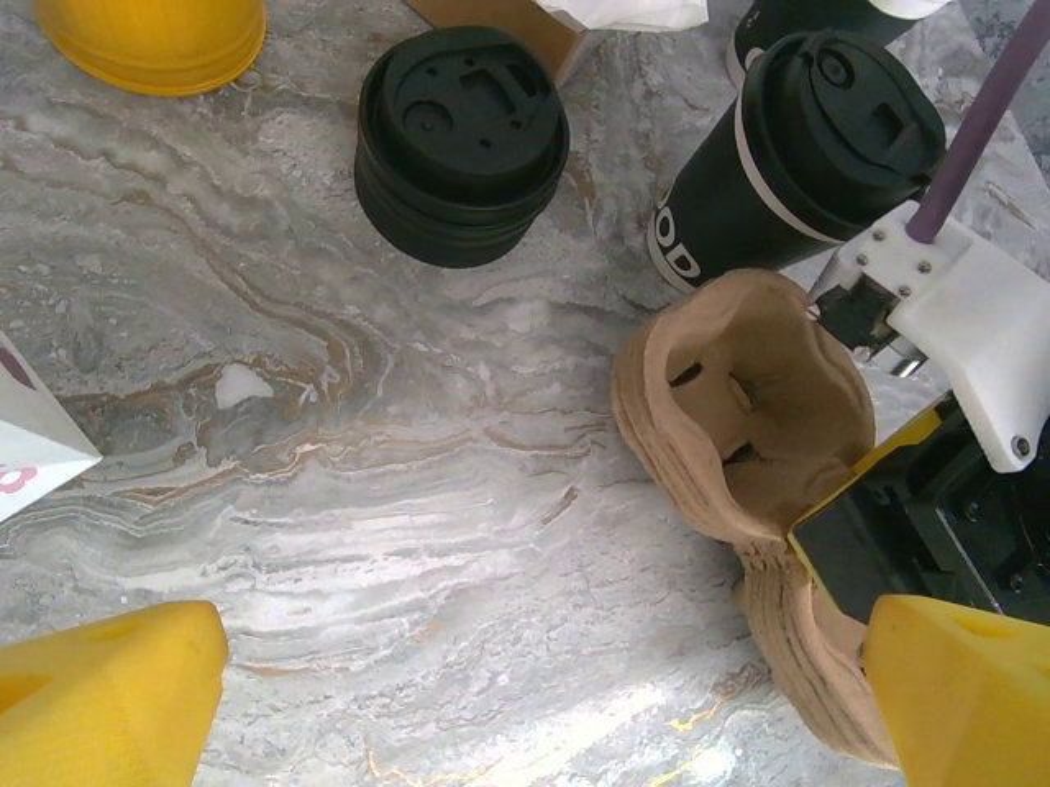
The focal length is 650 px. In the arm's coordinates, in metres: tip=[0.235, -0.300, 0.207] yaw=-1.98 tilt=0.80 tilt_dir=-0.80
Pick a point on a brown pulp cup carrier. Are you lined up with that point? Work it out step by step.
Brown pulp cup carrier: pixel (742, 405)
Going straight down, the gripper lands at: (378, 599)
Gap right in the image ≈ 0.162 m
Gap up in the image ≈ 0.088 m
Image right, in the arm's axes = (cos(yaw), sin(yaw)) = (cos(-1.98), sin(-1.98)) = (-0.398, -0.917)
Image up, in the arm's axes = (-sin(yaw), cos(yaw)) = (0.917, -0.398)
Move = gap right * image right + gap up * image up = 0.162 * (-0.398, -0.917) + 0.088 * (0.917, -0.398) = (0.016, -0.184) m
Goal = tip + move = (0.235, -0.300) + (0.016, -0.184) = (0.251, -0.484) m
Distance to move = sqrt(0.016^2 + (-0.184)^2) = 0.185 m
Lined up (within 0.02 m)? 0.185 >= 0.02, so no
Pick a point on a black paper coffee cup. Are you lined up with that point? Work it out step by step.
Black paper coffee cup: pixel (829, 138)
Going straight down, the gripper lands at: (378, 599)
Gap right in the image ≈ 0.139 m
Gap up in the image ≈ 0.165 m
Image right, in the arm's axes = (cos(yaw), sin(yaw)) = (cos(-1.98), sin(-1.98)) = (-0.398, -0.917)
Image up, in the arm's axes = (-sin(yaw), cos(yaw)) = (0.917, -0.398)
Move = gap right * image right + gap up * image up = 0.139 * (-0.398, -0.917) + 0.165 * (0.917, -0.398) = (0.096, -0.193) m
Goal = tip + move = (0.235, -0.300) + (0.096, -0.193) = (0.331, -0.493) m
Distance to move = sqrt(0.096^2 + (-0.193)^2) = 0.216 m
Lined up (within 0.02 m)? 0.216 >= 0.02, so no
